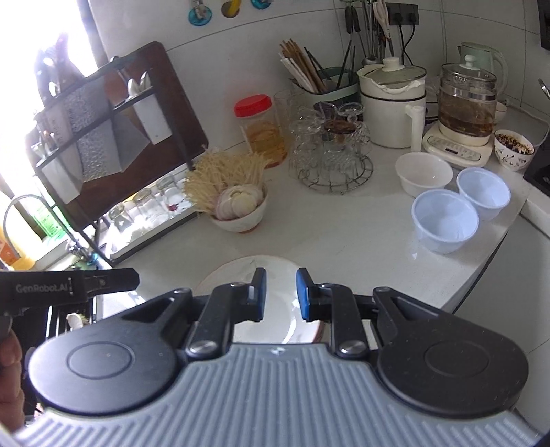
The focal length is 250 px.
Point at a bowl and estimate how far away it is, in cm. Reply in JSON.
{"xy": [446, 219], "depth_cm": 39.0}
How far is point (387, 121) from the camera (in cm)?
53.8
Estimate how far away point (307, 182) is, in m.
0.553
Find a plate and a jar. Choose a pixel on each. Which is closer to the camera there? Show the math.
Plate: at (281, 325), depth ≈ 32.5 cm
Jar: at (254, 112), depth ≈ 55.6 cm
Comparison: 32.5 < 55.6
Closer: plate
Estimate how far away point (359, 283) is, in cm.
35.2
